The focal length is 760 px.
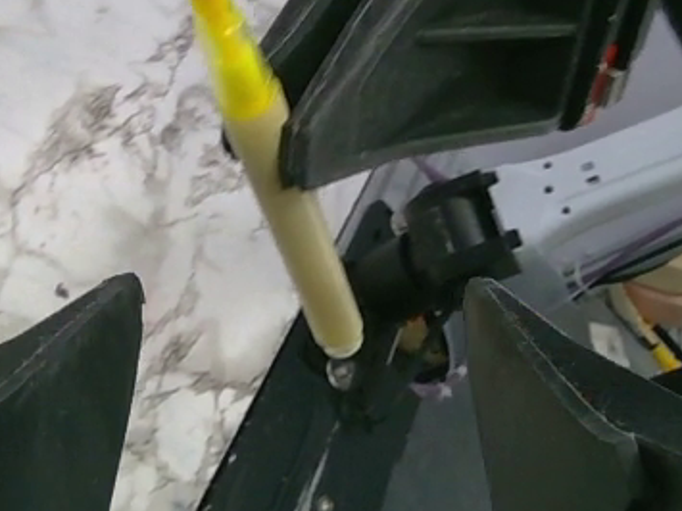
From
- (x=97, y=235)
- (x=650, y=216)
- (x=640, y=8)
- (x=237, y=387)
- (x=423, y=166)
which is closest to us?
(x=640, y=8)

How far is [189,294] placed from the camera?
0.505 m

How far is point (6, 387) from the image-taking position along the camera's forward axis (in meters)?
0.091

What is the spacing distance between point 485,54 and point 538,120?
21mm

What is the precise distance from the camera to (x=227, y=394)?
1.623ft

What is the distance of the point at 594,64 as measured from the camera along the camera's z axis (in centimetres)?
17.0

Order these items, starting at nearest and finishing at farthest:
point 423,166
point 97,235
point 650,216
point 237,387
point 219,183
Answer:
point 97,235
point 237,387
point 219,183
point 423,166
point 650,216

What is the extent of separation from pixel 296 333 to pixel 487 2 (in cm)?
42.1

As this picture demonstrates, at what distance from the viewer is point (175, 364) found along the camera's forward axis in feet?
1.561

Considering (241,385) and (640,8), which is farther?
(241,385)

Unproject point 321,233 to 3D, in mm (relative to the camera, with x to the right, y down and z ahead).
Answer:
(-4, -4, 149)

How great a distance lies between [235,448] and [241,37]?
404 mm

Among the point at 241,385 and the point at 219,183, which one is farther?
the point at 219,183

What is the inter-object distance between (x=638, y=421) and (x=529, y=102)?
11.0 centimetres

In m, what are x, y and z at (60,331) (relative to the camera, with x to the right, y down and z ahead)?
(-0.042, 0.011, 0.113)

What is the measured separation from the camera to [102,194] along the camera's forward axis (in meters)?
0.487

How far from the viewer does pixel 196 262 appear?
0.520m

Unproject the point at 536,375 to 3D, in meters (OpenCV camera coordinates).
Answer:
(0.025, 0.015, 0.096)

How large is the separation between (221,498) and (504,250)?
0.238 meters

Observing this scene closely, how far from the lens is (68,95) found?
1.635ft

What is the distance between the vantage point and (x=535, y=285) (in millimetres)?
836

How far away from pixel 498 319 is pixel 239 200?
0.468 metres
